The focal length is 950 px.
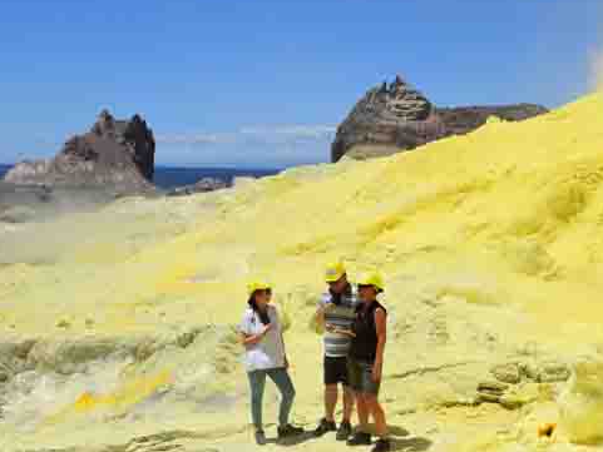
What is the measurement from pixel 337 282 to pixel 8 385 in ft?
15.9

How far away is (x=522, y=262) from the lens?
9.10m

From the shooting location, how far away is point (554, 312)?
7961 mm

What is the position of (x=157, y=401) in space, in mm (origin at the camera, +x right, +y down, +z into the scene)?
(-1198, 1462, 7995)

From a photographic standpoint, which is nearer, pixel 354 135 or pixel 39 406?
pixel 39 406

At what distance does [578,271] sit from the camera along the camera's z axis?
9.01 meters

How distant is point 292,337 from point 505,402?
2809mm

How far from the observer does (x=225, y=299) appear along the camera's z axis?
33.9ft

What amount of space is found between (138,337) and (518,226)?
414 centimetres

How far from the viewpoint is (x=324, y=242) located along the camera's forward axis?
39.6 feet

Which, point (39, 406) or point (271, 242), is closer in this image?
point (39, 406)

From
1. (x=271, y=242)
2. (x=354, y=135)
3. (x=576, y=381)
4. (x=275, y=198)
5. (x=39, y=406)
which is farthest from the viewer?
(x=354, y=135)

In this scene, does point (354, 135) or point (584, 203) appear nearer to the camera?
point (584, 203)

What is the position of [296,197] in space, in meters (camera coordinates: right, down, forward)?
(-0.08, -0.49, 16.09)

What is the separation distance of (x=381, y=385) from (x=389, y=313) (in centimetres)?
151

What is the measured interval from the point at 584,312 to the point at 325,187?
330 inches

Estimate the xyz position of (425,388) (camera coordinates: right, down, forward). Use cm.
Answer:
(89, 117, 677)

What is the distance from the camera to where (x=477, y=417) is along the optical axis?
6.19 meters

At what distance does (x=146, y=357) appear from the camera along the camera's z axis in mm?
9134

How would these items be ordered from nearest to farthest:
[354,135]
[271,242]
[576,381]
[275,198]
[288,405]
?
[576,381], [288,405], [271,242], [275,198], [354,135]

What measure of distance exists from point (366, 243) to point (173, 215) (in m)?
8.22

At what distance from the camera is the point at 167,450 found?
6.52 meters

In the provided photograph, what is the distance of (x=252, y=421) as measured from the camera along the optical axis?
21.6ft
